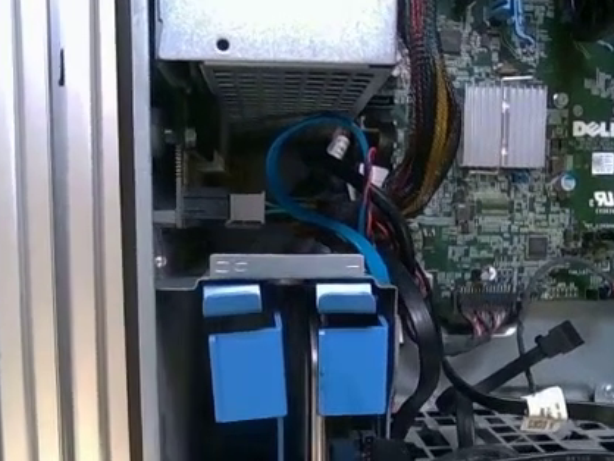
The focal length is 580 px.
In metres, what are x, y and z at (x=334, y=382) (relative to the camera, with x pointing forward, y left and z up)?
(0.166, -0.008, -0.044)

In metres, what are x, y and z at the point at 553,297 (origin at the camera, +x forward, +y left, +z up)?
(0.310, -0.134, -0.036)

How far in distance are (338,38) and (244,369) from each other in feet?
0.306

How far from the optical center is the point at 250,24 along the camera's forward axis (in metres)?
0.154

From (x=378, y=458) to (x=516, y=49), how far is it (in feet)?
0.790

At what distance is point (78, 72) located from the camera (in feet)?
1.034

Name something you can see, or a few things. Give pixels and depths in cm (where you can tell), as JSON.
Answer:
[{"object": "looped blue cable", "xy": [306, 147]}, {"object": "disk", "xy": [247, 364], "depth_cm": 16.4}]

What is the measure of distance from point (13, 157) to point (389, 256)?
8.31 inches

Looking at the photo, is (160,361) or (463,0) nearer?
(160,361)

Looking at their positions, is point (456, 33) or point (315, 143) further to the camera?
point (456, 33)

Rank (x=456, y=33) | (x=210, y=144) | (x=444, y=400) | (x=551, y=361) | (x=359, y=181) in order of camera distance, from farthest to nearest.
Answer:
(x=551, y=361) → (x=456, y=33) → (x=444, y=400) → (x=359, y=181) → (x=210, y=144)

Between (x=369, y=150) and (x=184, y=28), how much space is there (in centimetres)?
8.6

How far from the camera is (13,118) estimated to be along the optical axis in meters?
0.311

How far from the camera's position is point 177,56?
0.501 feet

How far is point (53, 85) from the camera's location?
0.314m

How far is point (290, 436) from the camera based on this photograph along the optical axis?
195 mm

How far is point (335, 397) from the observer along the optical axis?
6.52 inches

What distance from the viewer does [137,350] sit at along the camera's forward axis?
151 millimetres
